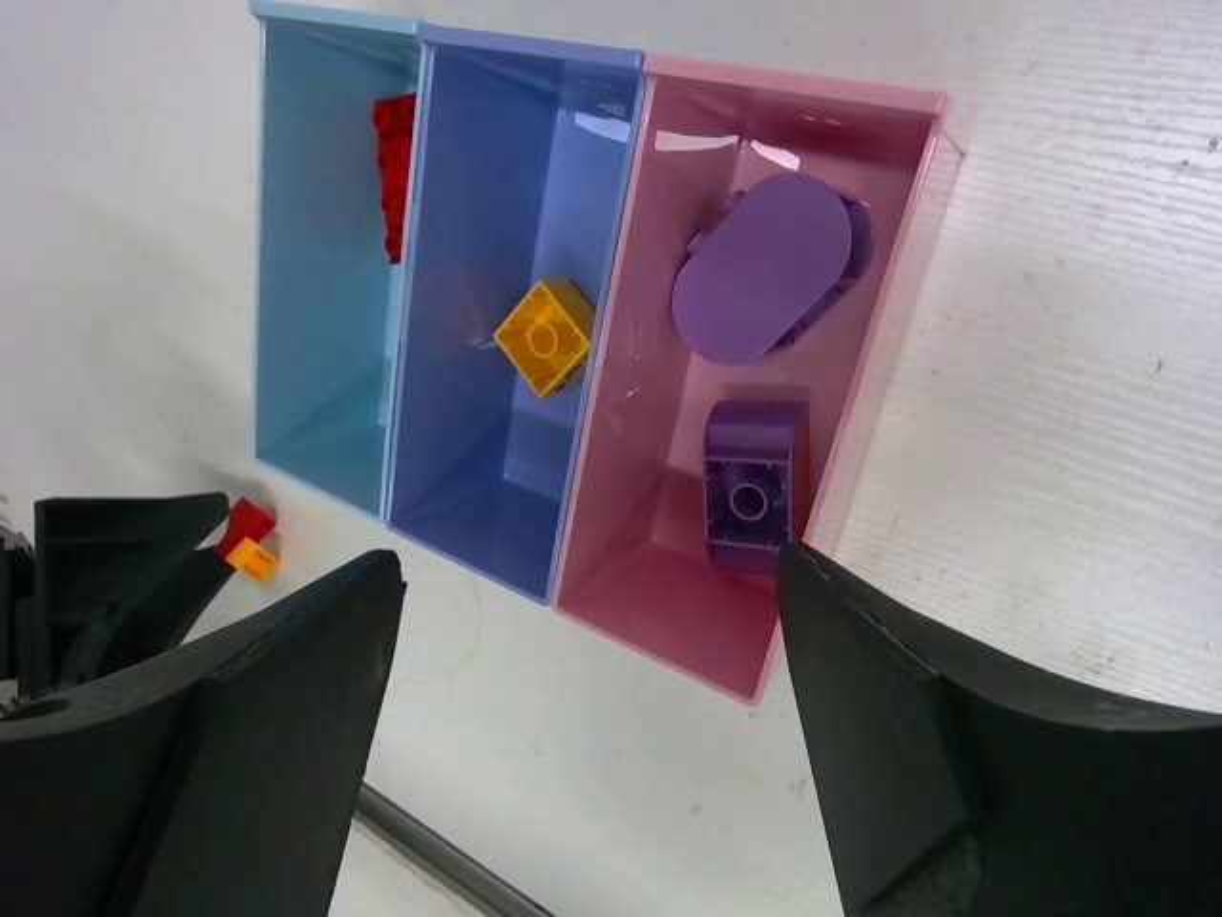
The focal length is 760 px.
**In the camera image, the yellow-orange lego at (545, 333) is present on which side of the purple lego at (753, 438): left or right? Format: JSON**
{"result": "left"}

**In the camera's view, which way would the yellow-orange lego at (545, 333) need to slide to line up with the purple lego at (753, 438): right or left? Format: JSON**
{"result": "right"}

